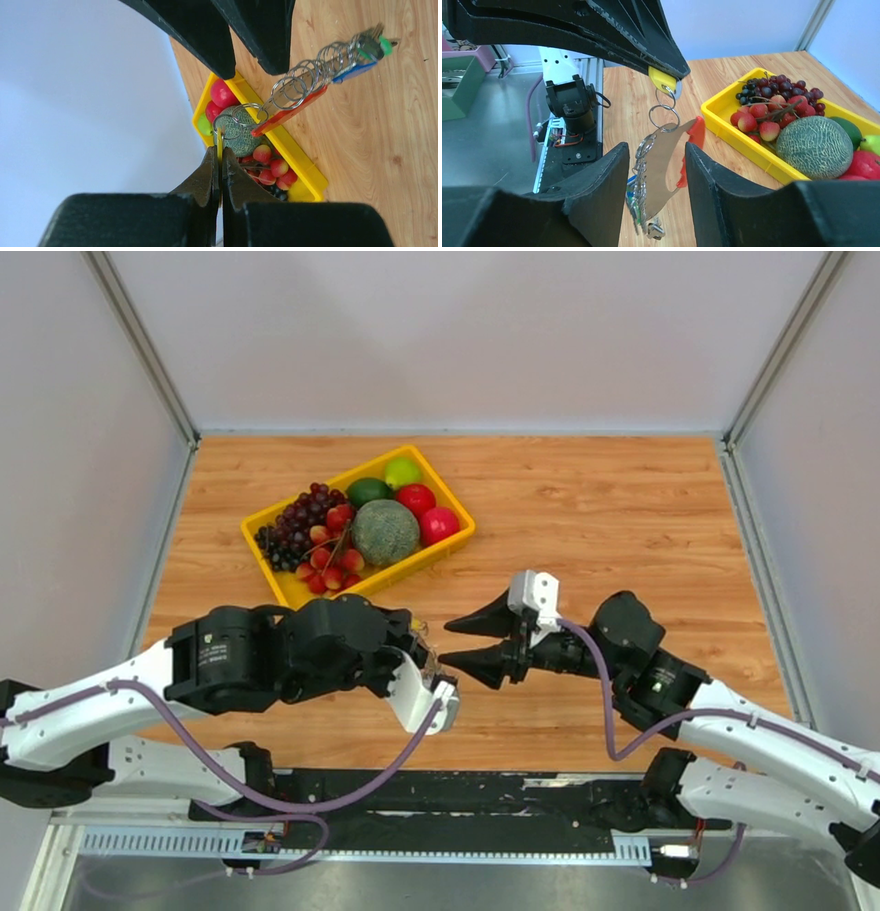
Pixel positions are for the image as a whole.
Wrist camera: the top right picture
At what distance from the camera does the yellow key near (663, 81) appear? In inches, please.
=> 5.7
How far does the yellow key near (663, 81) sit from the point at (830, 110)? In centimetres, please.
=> 53.1
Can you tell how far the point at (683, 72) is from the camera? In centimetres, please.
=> 15.1
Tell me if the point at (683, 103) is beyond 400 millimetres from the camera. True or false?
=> True.
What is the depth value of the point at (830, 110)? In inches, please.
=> 19.8
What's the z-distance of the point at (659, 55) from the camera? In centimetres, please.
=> 14.0
